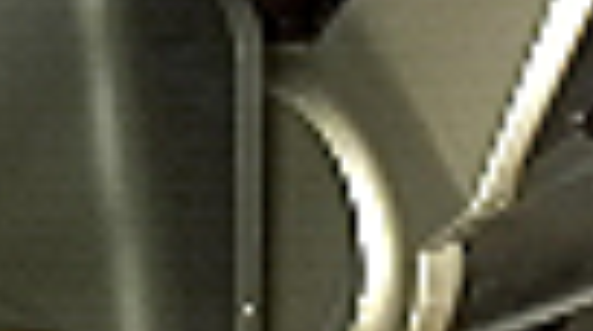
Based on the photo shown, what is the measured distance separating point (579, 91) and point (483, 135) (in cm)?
2.4

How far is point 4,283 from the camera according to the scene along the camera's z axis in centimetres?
25.0

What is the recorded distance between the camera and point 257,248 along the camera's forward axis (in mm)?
270

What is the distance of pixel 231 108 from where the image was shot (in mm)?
255

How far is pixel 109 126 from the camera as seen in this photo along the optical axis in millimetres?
267

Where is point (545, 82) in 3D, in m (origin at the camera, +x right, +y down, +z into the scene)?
(0.061, -0.020, 0.215)

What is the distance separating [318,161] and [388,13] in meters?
0.048

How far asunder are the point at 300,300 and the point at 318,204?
0.036m

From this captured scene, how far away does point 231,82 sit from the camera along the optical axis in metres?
0.254

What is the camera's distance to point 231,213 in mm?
264

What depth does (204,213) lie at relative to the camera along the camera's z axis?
10.56 inches

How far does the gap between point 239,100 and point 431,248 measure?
0.244 ft

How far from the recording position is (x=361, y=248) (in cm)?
24.3

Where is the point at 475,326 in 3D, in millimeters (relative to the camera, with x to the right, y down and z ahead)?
(57, 53, 266)

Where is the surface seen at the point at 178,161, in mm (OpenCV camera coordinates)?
(-41, -2, 267)

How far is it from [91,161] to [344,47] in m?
0.092

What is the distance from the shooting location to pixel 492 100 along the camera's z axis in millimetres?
220

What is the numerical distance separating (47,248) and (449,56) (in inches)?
5.56
